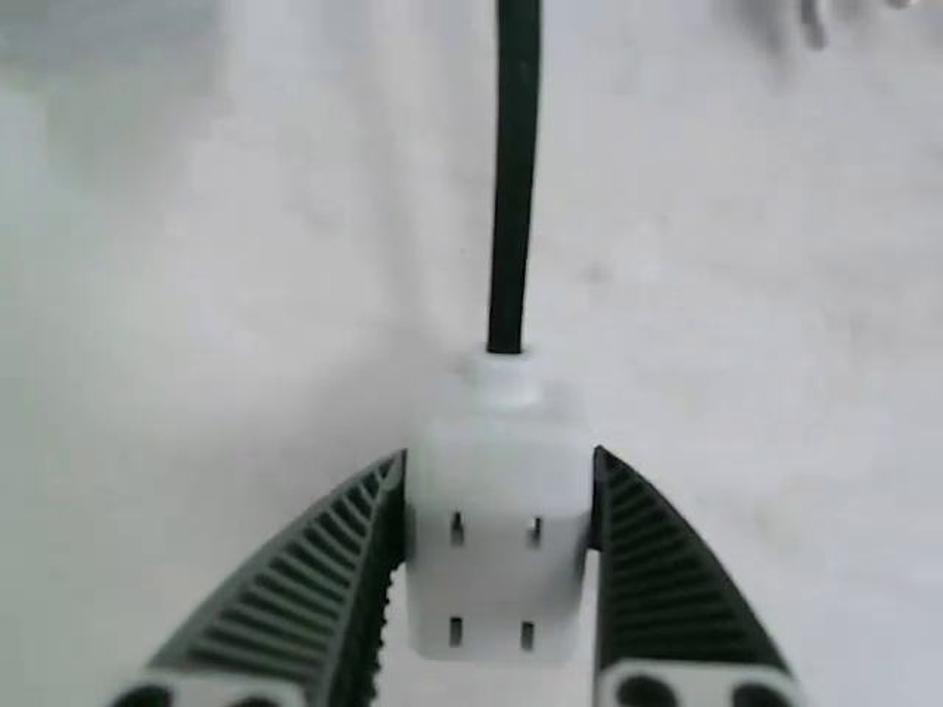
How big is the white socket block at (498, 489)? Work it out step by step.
Physical size: about 5.3 cm
Opposite edges: (492, 662), (503, 357)
Apparent size = sqrt((503 - 492)^2 + (662 - 357)^2) = 305 px
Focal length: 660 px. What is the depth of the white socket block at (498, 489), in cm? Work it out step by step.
Depth = focal length * physical size / apparent size = 660 * 5.3 / 305 = 11.5 cm
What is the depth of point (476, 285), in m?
0.121
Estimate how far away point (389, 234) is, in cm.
11.6
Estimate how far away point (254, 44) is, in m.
0.102
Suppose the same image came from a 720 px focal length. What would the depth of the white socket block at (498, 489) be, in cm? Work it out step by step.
Depth = focal length * physical size / apparent size = 720 * 5.3 / 305 = 12.5 cm
